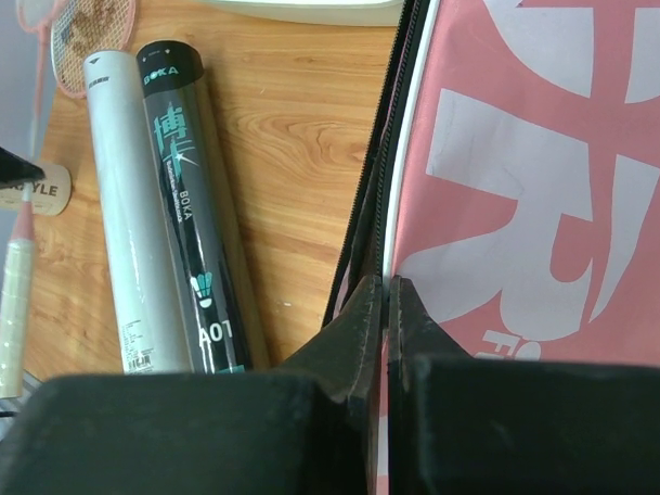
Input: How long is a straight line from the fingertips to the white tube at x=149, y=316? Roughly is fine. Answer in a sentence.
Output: That's about 365 millimetres.
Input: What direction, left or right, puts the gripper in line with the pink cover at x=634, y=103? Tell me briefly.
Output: Easy: right.
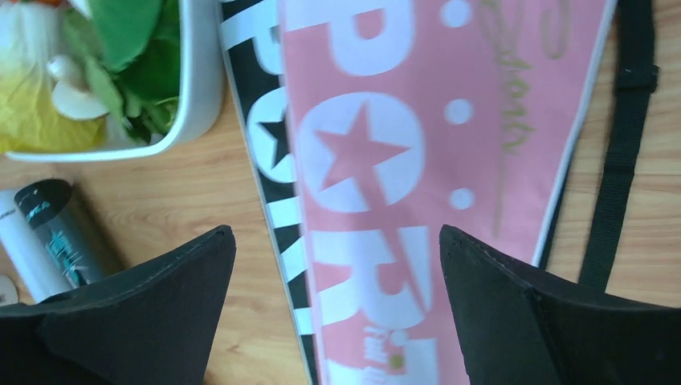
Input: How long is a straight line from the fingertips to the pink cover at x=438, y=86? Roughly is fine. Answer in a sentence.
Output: That's about 155 millimetres.
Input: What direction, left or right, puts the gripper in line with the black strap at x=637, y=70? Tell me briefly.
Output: Easy: right.
